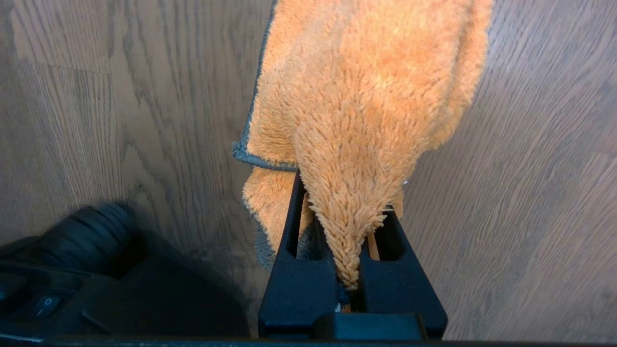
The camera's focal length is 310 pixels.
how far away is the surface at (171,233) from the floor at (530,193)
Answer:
Around 541 mm, point to point.
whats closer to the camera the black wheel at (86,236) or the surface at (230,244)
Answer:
The black wheel at (86,236) is nearer the lens.
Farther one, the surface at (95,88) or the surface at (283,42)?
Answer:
The surface at (95,88) lies farther out.
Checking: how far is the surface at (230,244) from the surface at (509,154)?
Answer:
It's about 426 mm.
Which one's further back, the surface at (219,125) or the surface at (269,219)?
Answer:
The surface at (219,125), it's more distant.
